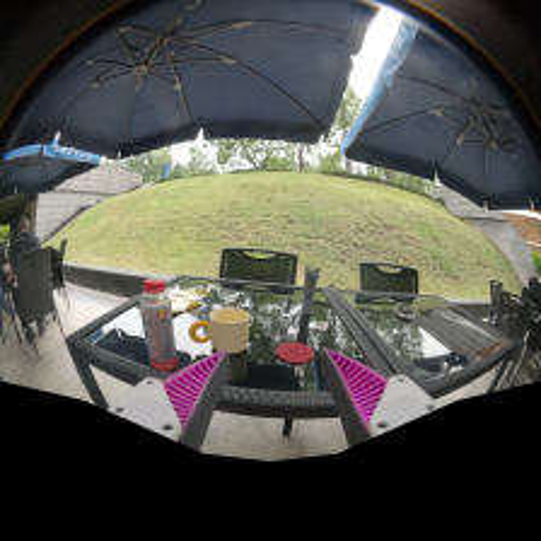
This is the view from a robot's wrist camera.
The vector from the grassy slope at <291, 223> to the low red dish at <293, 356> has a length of 148.1 inches.
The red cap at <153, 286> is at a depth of 12.2 inches.
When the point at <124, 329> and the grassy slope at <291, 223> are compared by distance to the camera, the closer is the point at <124, 329>.
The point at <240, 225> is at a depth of 156.1 inches.
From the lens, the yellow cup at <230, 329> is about 16.6 inches away.
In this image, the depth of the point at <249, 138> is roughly 68.7 inches.
